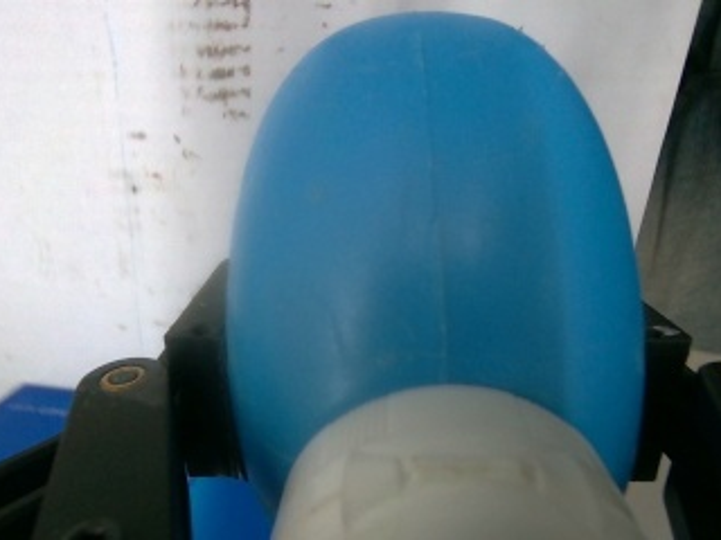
Who's closer to the camera, the spot at (x=107, y=453) or the spot at (x=203, y=354)?
spot at (x=107, y=453)

From this vantage point, how far off is the spot at (x=298, y=379) (inches)? Digits only.
2.7

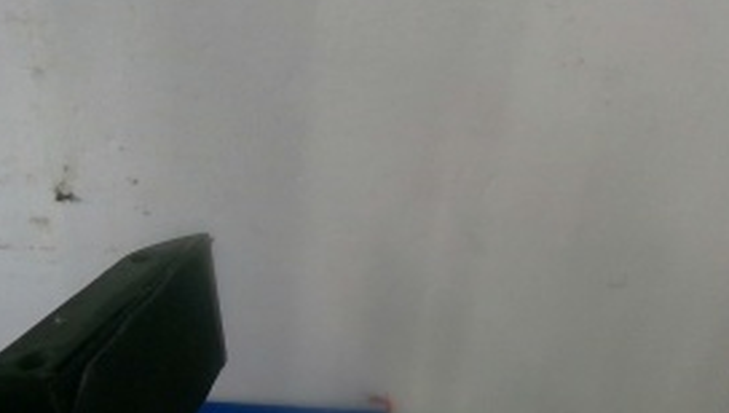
From this vantage point, how far off is the spot at (x=416, y=14) (inches)? Digits only.
7.2

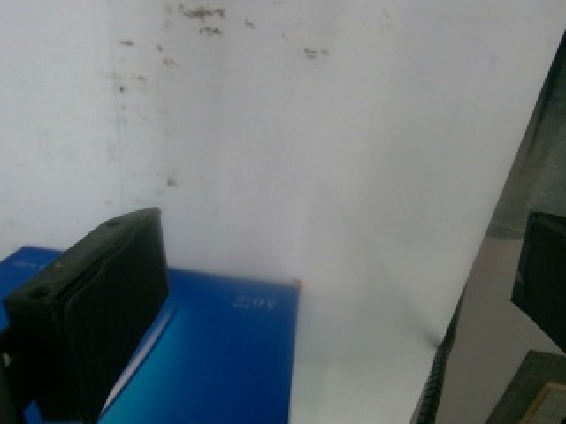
From this vantage point, how far off is the spot at (x=152, y=159) (inches)? Digits only.
11.9

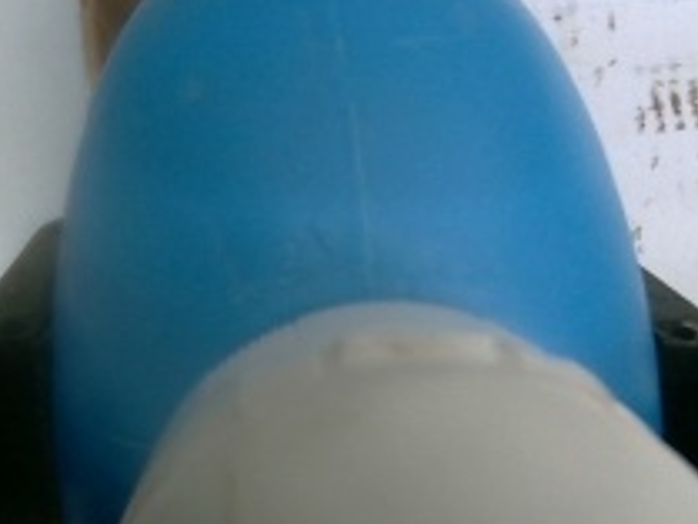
From this vantage point, how far off is the spot at (x=325, y=161) (inches)? Digits only.
3.1

